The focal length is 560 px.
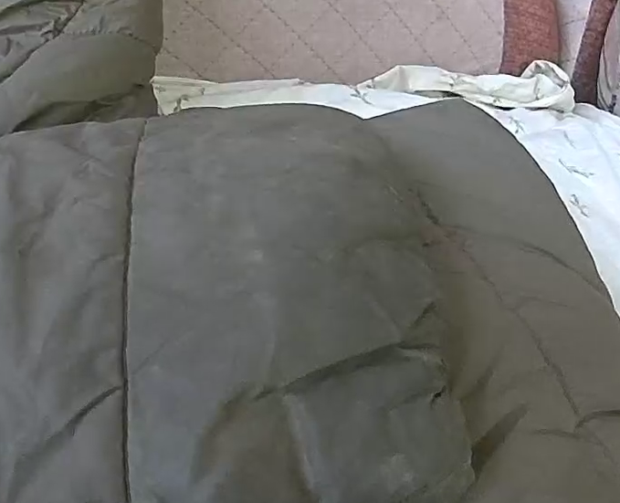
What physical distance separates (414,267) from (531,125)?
0.332 meters

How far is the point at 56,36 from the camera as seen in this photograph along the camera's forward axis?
0.803ft

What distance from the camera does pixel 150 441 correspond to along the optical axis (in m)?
0.097

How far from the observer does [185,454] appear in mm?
95

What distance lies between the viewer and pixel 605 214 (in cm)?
32.6

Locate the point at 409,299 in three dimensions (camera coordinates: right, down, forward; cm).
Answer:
(2.3, 1.0, 12.6)

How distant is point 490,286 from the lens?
0.155 m

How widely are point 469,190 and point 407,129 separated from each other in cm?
4.1

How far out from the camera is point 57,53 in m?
0.243

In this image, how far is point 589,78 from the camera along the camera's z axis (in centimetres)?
51.7

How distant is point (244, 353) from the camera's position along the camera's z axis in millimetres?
109

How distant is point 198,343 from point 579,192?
0.312 m

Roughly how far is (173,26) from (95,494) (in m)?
0.333

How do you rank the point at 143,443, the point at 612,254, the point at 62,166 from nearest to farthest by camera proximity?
1. the point at 143,443
2. the point at 62,166
3. the point at 612,254

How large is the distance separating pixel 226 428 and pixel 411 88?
1.214ft

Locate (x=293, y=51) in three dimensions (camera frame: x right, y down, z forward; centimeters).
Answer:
(-0.5, -14.6, 39.0)

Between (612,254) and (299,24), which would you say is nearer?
(612,254)

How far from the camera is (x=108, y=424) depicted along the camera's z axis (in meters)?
0.099

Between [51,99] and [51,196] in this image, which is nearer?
[51,196]

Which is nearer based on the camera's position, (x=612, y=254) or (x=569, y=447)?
(x=569, y=447)

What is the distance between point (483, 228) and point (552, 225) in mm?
34

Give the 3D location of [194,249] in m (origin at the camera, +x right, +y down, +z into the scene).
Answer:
(-0.026, -0.001, 0.126)

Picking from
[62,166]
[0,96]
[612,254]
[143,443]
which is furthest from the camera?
[612,254]
